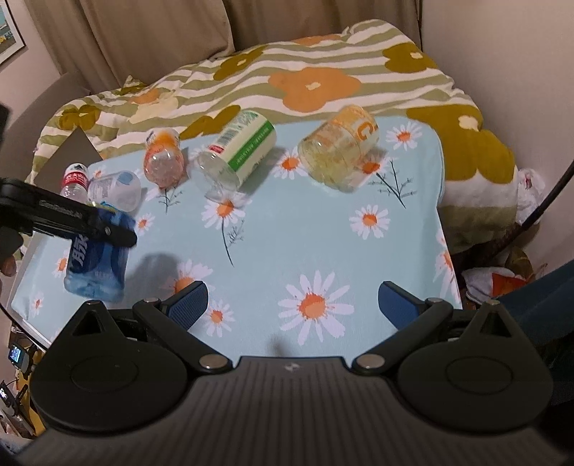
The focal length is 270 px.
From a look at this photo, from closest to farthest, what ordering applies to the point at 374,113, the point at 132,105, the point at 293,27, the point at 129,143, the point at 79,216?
the point at 79,216, the point at 374,113, the point at 129,143, the point at 132,105, the point at 293,27

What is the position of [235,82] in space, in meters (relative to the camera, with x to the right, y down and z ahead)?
(-0.205, -0.523, 0.883)

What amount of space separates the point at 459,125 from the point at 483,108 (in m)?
0.511

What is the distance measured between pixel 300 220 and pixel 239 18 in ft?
4.366

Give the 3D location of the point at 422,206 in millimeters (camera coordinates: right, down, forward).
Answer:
(132, -16, 243)

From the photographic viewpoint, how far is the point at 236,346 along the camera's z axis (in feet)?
0.693

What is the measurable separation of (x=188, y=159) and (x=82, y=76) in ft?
5.719

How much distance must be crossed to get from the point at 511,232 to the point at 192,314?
643 millimetres

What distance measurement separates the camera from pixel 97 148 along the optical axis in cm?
90.3

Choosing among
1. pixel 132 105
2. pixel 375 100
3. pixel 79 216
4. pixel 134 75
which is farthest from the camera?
pixel 134 75

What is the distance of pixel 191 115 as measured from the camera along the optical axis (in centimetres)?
86.6

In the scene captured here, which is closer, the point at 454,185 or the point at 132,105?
the point at 454,185

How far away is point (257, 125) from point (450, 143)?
0.316 m

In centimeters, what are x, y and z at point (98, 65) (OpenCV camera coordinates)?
(-122.9, -101.1, 115.4)

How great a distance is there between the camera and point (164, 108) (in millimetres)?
933

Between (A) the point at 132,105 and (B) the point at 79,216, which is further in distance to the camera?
(A) the point at 132,105

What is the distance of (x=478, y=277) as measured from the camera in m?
0.482

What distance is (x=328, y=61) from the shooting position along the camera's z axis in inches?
33.60

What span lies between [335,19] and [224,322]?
1482mm

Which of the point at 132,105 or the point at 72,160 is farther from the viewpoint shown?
the point at 132,105

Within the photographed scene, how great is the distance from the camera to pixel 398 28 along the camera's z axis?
101.0cm

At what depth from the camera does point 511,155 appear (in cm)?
35.3

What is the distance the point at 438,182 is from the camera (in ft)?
0.722
